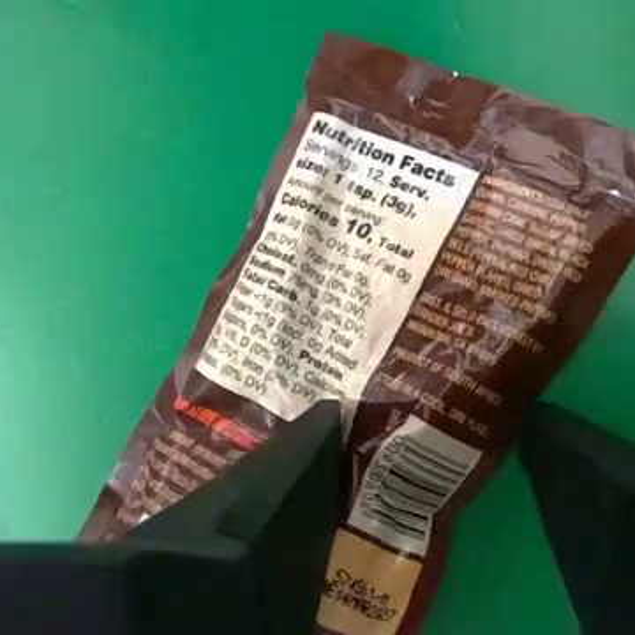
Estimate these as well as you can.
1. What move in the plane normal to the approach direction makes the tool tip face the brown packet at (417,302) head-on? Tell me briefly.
Adjust 0.5 cm to the left and 2.6 cm up.
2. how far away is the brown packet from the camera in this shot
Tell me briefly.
Roughly 9.5 cm.
